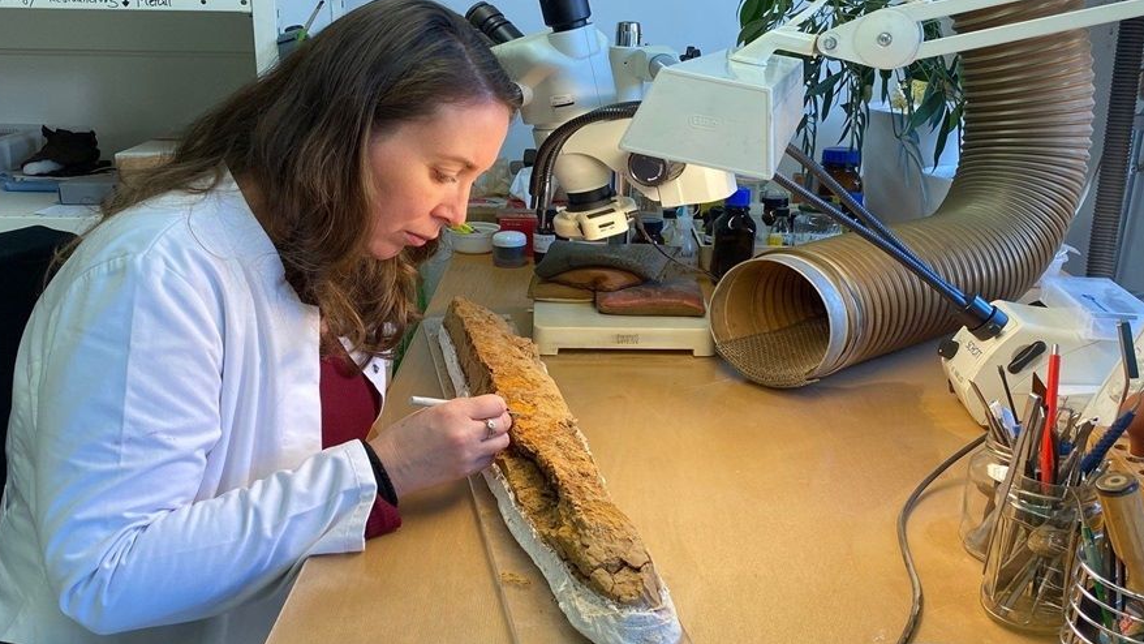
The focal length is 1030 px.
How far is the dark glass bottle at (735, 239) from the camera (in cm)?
168.4
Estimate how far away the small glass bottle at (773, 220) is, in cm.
186.6
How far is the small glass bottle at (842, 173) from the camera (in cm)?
187.6
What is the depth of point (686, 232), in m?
1.86
